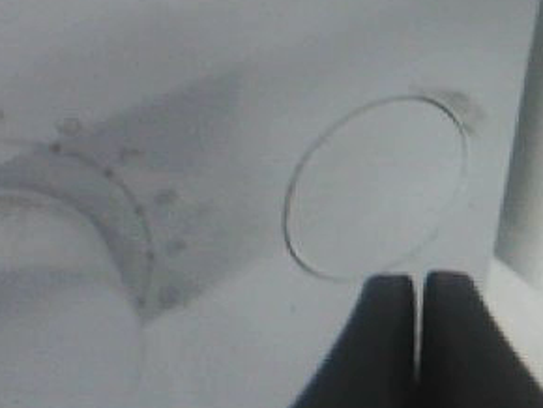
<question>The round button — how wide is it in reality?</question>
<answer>3.5 centimetres.</answer>
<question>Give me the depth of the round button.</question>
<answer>15.5 centimetres.</answer>
